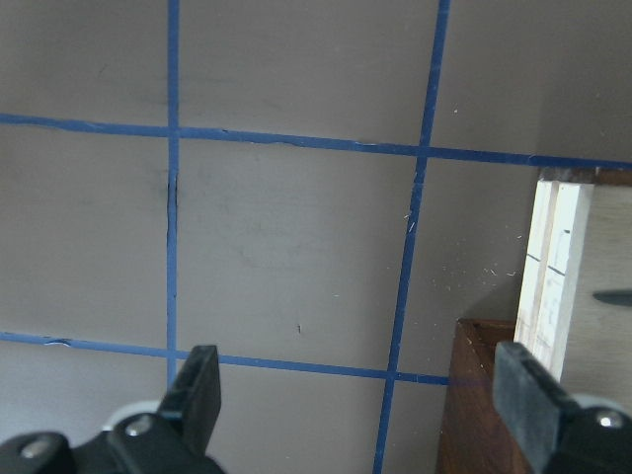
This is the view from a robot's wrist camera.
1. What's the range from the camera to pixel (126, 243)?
0.438 metres
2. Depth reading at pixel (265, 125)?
0.420 metres
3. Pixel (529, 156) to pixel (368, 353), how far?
0.242 metres
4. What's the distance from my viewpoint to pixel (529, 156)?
0.428 metres
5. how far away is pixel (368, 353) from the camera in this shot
0.459 metres
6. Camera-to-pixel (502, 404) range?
0.136 metres
